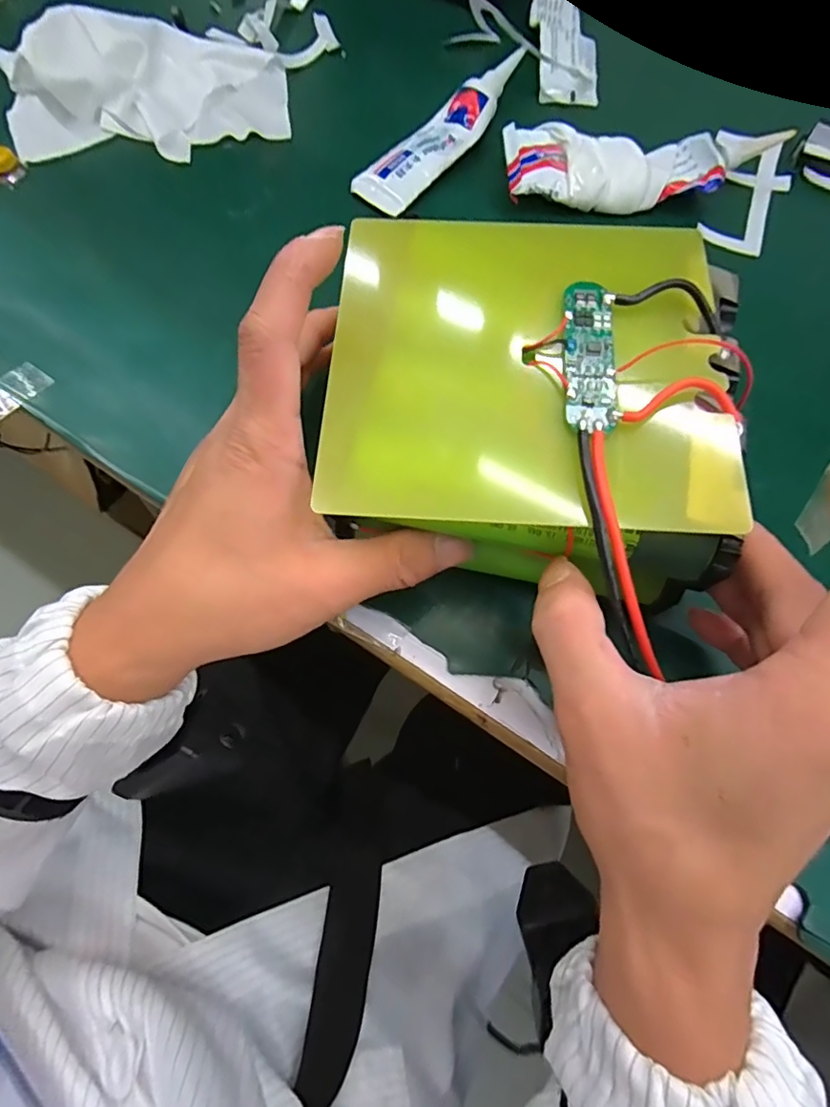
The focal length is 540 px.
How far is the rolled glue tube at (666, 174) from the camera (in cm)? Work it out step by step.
Opposite edges: (504, 128), (790, 138)
True span ≈ 17.2 cm
Span in the image = √((790 − 504)² + (138 − 128)²) = 286 px
Distance from the camera = focal length × true span / span in the image = 540 × 17.2 / 286 = 32.5 cm
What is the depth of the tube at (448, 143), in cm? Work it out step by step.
Opposite edges: (357, 197), (524, 51)
True span ≈ 13.8 cm
Span in the image = √((524 − 357)² + (197 − 51)²) = 222 px
Distance from the camera = focal length × true span / span in the image = 540 × 13.8 / 222 = 33.6 cm
